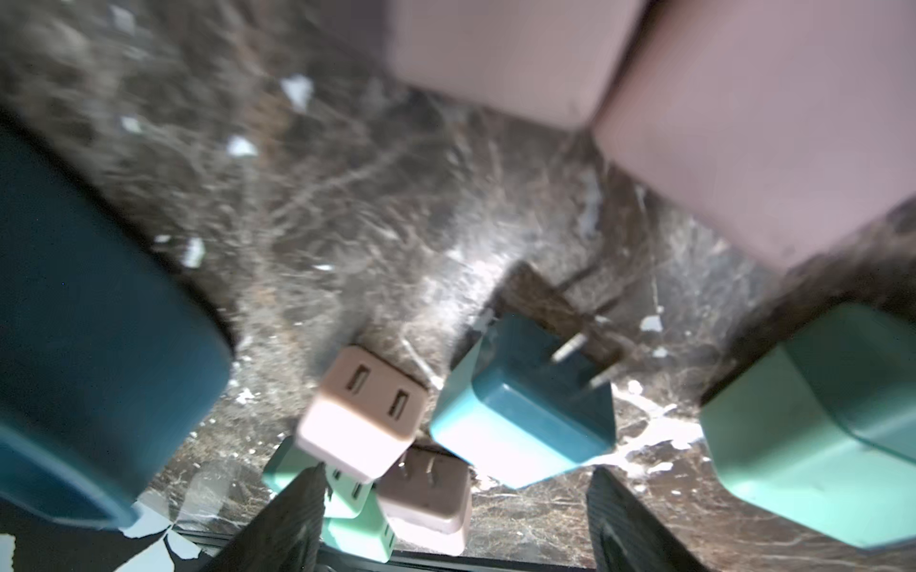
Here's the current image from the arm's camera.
Not the length, the width: how wide is the pinkish beige plug at (358, 427) in m? Digits only.
0.038
